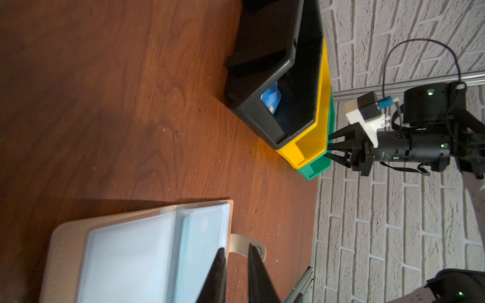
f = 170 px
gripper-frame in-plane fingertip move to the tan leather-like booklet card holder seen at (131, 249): left: 7.6 centimetres and down: 2.1 centimetres
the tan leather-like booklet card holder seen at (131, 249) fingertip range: 8.0 centimetres
